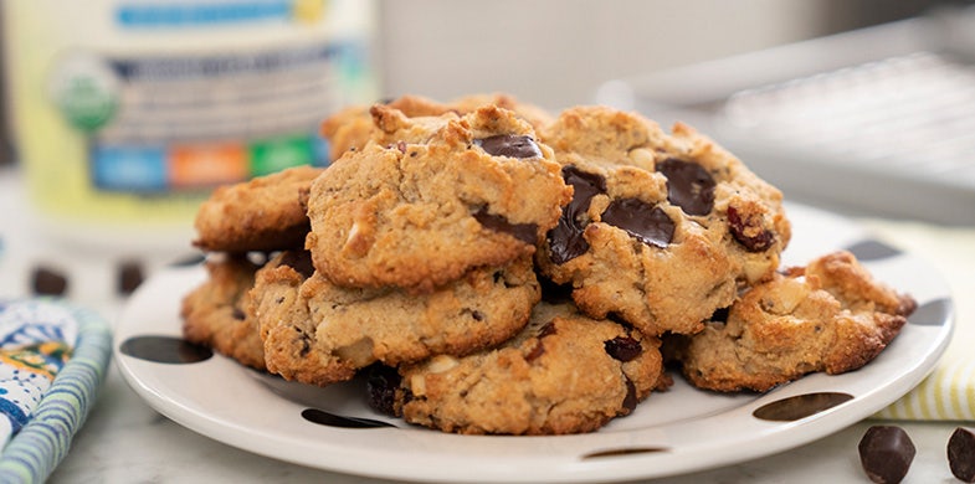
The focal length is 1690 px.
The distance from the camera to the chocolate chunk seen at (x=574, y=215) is 39.9 centimeters.
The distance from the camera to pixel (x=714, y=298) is 39.7 centimeters.
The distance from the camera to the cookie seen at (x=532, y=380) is 37.6 centimeters.
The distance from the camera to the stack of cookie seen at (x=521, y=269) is 38.8 centimeters.
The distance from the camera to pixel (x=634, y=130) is 42.4 centimeters.
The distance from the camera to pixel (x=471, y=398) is 37.5 centimeters.
